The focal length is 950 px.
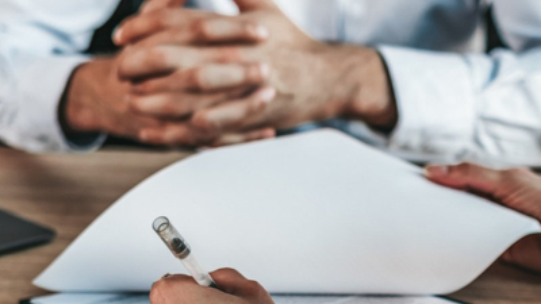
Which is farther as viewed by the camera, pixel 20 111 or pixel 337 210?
pixel 20 111

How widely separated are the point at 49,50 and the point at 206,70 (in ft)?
1.54

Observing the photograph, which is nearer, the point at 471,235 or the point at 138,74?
the point at 471,235

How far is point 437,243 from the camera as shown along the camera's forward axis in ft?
2.38

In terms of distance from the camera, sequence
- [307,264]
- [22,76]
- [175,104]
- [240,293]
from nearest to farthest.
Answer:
[240,293] → [307,264] → [175,104] → [22,76]

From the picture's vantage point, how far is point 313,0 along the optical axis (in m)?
1.41

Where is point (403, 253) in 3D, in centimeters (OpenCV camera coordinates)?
(10, 8, 71)

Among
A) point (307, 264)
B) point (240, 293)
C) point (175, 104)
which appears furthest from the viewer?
point (175, 104)

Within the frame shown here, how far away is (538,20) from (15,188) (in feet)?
2.37

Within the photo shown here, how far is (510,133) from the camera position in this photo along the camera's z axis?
119 cm

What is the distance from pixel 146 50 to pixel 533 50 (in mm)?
533

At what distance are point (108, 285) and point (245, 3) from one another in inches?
19.1

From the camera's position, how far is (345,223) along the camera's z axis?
2.41 feet

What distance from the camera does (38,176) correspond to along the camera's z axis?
108cm

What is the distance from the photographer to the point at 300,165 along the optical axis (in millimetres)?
793

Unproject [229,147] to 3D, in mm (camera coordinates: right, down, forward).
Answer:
(-35, -3, 818)

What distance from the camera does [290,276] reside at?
71 cm

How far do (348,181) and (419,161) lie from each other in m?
0.41

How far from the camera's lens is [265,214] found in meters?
0.73

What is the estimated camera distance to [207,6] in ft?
4.65

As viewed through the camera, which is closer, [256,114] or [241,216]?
[241,216]

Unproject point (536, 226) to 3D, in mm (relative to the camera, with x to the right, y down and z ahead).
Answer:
(213, 60, 748)

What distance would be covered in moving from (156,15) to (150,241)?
0.41 m
